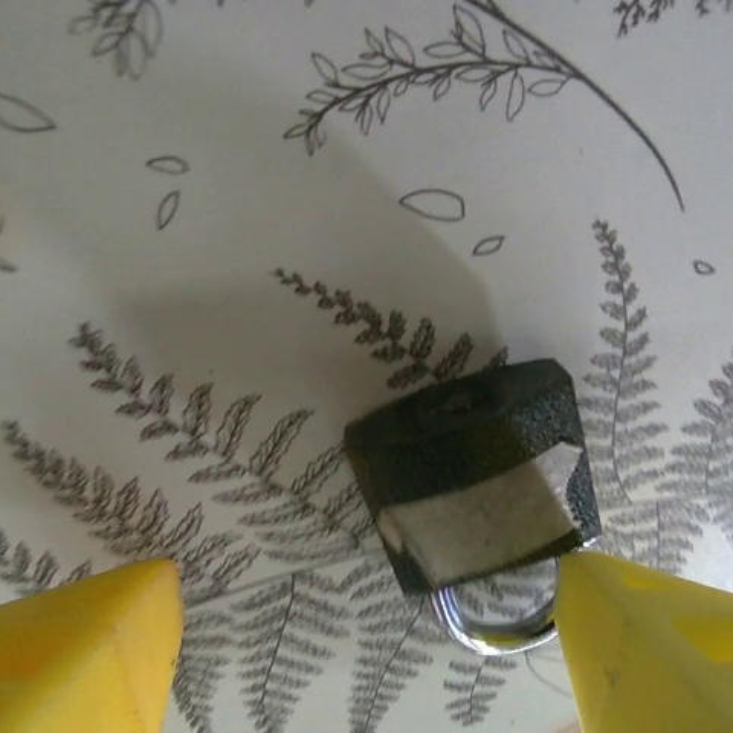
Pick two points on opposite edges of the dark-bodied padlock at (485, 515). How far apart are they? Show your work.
Physical span: about 3.2 cm
Edges: (386, 544), (591, 485)
Span in the image = sqrt((591 - 386)^2 + (544 - 485)^2) = 213 px
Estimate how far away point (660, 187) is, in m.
0.078
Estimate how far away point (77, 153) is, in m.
0.073
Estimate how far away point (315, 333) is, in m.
0.084
